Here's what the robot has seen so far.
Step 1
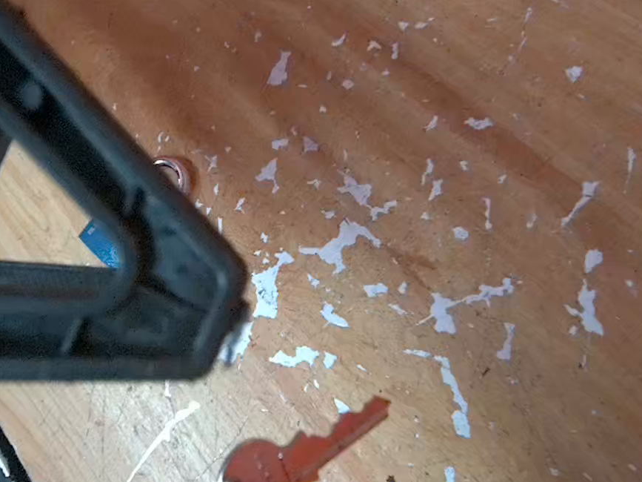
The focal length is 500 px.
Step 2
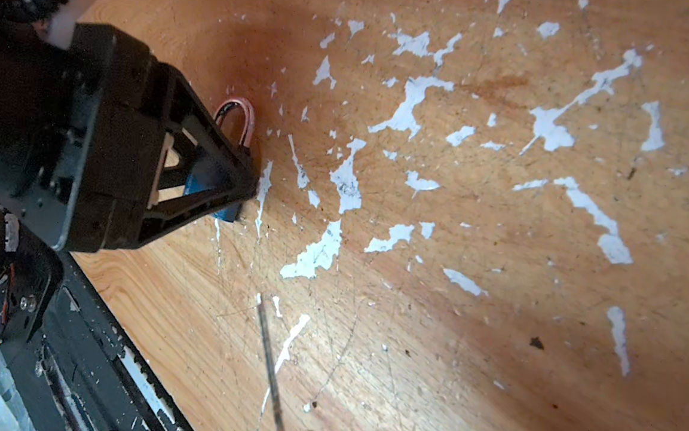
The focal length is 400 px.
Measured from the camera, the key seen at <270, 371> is 18.2 centimeters away.
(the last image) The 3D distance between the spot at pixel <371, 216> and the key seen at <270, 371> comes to 8.2 centimeters.
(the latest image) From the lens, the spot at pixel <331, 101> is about 19.8 centimeters away.
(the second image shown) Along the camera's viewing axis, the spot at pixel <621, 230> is 13.9 centimeters out.
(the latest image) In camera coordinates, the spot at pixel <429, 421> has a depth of 15.3 centimeters.
